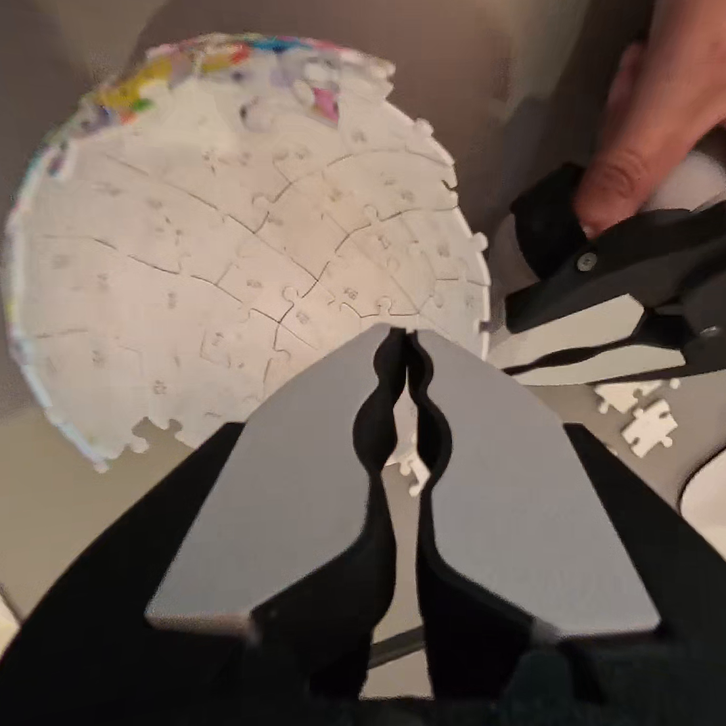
1. Estimate, in the real 3D scene, the distance from point [617, 577] to point [278, 557].
a) 0.097 m
b) 0.045 m
c) 0.020 m
d) 0.009 m
b
2. Estimate the camera's range to point [278, 557].
a) 0.143 m
b) 0.071 m
c) 0.035 m
b
3. Distance of point [634, 376] from the lens?
a) 0.095 m
b) 0.200 m
b
4. Which has more distance from the camera: point [358, 137] or point [456, 395]?
a) point [456, 395]
b) point [358, 137]
b
5. How distant is point [456, 395] from point [477, 562]?
a) 0.014 m
b) 0.023 m
c) 0.009 m
d) 0.037 m
d
6. How far back from the lens is point [477, 562]?
a) 0.037 m
b) 0.020 m
c) 0.069 m
c
7. So how far away from us is point [190, 521] in this picture?
a) 0.492 m
b) 0.143 m
c) 0.265 m
d) 0.077 m
d
